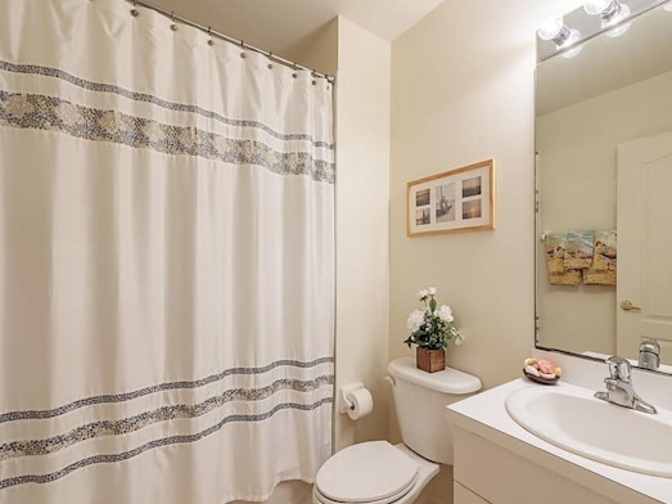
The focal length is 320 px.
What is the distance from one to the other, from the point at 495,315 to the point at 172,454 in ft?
4.45

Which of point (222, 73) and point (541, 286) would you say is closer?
point (541, 286)

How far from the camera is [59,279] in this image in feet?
3.36

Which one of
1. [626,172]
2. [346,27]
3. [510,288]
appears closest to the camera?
[626,172]

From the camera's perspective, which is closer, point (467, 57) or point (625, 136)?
point (625, 136)

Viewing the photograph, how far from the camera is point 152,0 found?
5.30 feet

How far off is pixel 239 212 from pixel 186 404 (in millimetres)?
773

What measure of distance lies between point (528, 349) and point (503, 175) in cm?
69

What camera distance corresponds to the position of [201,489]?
120 centimetres

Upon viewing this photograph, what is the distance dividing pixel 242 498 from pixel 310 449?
0.33 metres

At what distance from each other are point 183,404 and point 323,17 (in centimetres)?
189

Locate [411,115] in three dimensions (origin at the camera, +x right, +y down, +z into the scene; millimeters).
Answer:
(403, -712, 1678)

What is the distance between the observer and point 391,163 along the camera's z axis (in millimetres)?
1797

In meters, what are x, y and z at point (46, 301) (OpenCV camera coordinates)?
(-0.88, 0.15, 1.01)

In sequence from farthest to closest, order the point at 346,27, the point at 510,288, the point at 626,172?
the point at 346,27, the point at 510,288, the point at 626,172

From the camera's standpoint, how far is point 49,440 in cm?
99

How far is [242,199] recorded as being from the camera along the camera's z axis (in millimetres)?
1378

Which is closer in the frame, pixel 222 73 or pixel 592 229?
pixel 592 229

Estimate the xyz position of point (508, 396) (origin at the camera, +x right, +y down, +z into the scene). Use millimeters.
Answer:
(534, 448, 940)

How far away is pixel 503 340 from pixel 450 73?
3.98 ft

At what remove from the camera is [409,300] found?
1653 millimetres

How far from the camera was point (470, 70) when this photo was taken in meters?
1.40

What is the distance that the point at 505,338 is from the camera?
1.23 metres
